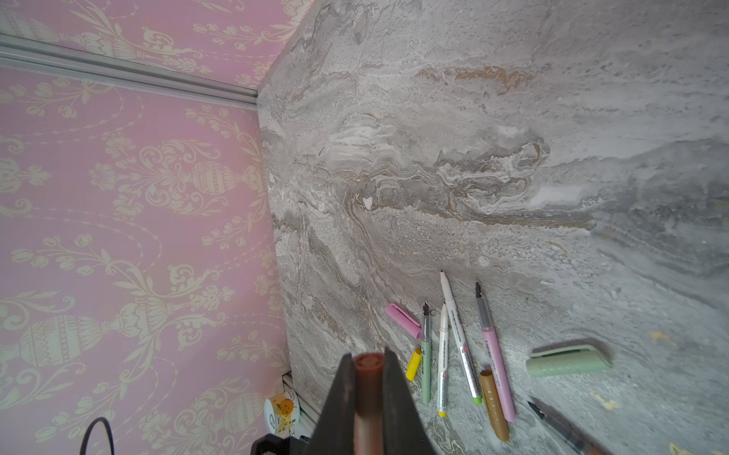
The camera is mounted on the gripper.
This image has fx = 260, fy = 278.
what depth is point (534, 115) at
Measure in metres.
about 0.210m
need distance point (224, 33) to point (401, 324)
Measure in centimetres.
about 59.7cm
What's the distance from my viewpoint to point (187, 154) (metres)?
about 0.614m
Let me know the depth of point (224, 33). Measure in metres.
about 0.503m
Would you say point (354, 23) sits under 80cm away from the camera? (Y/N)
Y
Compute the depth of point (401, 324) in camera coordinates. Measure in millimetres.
about 329mm
